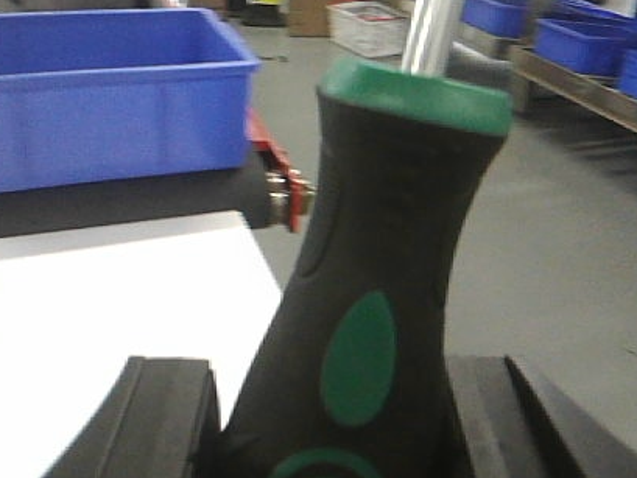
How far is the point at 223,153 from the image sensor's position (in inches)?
45.20

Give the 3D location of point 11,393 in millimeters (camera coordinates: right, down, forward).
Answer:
(-308, 155, 791)

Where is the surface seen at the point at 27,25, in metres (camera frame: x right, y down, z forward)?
(-0.478, -0.351, 1.265)

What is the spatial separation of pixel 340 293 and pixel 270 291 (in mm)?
869

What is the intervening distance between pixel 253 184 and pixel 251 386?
1063mm

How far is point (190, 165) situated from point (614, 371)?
1336mm

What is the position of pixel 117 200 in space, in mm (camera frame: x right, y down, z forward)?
(-287, -56, 1106)

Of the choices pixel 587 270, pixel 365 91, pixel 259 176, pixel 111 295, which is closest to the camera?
pixel 365 91

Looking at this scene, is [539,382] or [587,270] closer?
[539,382]

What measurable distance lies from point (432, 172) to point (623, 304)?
2.335 m

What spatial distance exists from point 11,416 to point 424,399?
2.452 ft

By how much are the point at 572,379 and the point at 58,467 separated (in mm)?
1995

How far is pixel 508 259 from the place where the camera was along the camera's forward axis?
2.448 m

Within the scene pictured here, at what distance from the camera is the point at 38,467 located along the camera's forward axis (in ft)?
2.218

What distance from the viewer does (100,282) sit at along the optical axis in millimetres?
967

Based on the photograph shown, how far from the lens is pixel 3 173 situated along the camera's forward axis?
3.467 ft

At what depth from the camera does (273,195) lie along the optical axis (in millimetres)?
1161

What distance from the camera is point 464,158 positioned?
95 millimetres

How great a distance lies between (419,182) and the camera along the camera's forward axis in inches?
3.77

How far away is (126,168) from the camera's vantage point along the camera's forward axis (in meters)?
1.110

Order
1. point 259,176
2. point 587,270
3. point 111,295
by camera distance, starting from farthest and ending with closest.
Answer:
point 587,270
point 259,176
point 111,295

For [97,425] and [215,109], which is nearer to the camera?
[97,425]

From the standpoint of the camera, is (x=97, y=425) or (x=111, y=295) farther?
(x=111, y=295)
